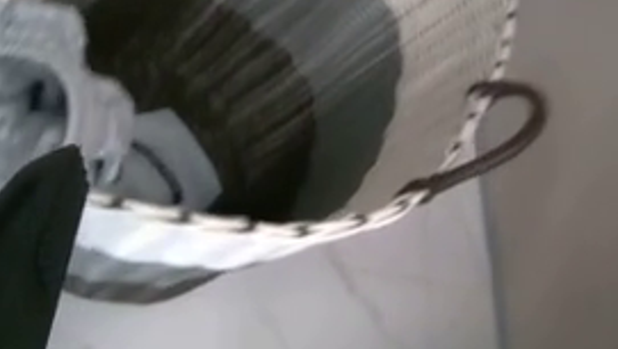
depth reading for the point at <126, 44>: 885 millimetres
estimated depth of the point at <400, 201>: 519 millimetres
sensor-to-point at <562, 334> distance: 1113 millimetres
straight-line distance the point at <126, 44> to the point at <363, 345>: 517 millimetres
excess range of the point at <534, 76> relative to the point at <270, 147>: 293 millimetres
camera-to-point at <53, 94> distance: 411 millimetres
